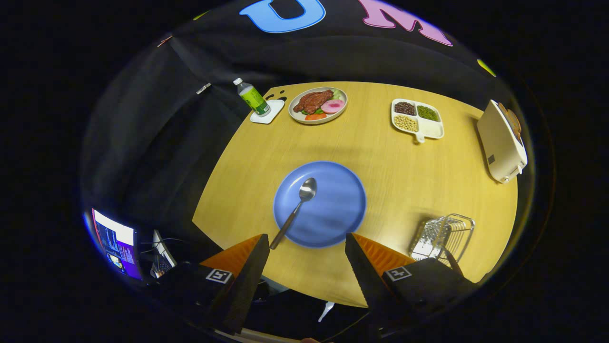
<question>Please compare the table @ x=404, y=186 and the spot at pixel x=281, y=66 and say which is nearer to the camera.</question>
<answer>the table @ x=404, y=186</answer>
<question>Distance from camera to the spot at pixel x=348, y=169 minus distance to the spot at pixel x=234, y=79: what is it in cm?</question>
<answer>about -29.8 centimeters</answer>
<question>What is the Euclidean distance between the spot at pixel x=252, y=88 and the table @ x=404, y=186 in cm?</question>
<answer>about 58.4 centimeters</answer>
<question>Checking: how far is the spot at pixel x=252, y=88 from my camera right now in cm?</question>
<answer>about 44.6 centimeters</answer>
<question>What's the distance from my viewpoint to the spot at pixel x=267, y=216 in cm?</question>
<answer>about 37.2 centimeters</answer>
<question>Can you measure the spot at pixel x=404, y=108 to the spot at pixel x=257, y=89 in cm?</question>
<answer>about 77.5 centimeters</answer>
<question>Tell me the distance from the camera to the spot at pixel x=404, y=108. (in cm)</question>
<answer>about 35.8 centimeters</answer>
